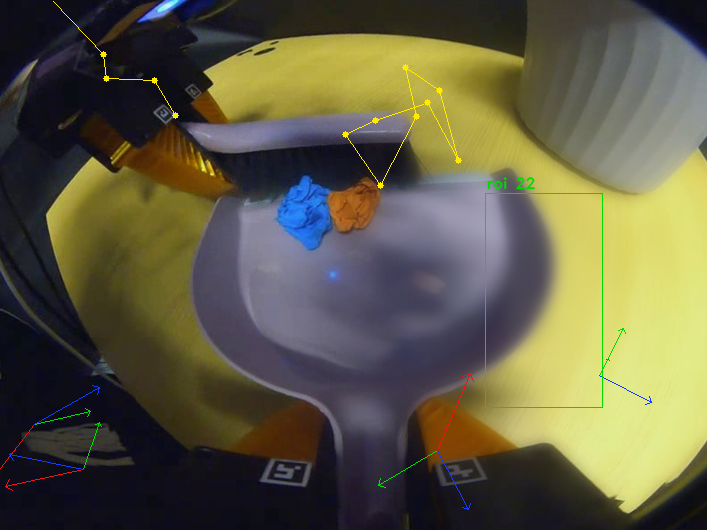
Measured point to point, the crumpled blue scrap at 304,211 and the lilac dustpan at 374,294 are 7 centimetres apart.
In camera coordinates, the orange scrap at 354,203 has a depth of 17 centimetres.
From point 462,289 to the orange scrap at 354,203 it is 8 centimetres.
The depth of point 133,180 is 28 centimetres.
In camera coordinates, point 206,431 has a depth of 14 centimetres.
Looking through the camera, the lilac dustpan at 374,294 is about 16 centimetres away.
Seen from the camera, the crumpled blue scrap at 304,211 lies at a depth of 17 centimetres.
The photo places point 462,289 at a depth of 15 centimetres.
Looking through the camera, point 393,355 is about 14 centimetres away.
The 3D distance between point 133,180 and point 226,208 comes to 24 centimetres.
